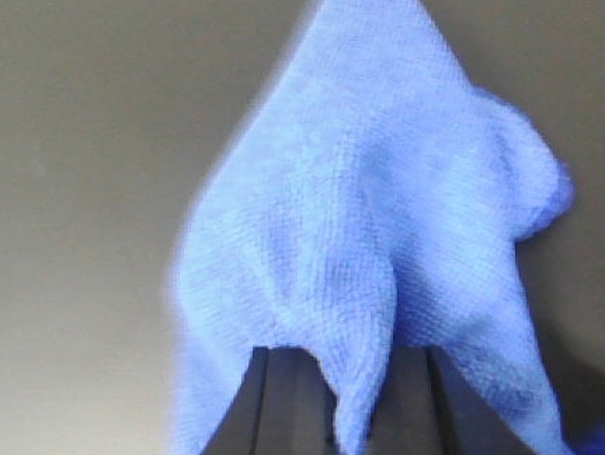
Query: Which is closer to where the photo was taken from, point x=389, y=184 or point x=406, y=51?
Result: Point x=389, y=184.
Query: What depth would a depth sensor at the camera report for point x=301, y=56? Answer in metres.
Result: 0.153 meters.
Query: Is point x=55, y=166 further back in the scene than point x=513, y=326? Return a boolean.
Result: True
Query: What is the depth value of point x=284, y=275? Answer in metres.
Result: 0.117 meters.
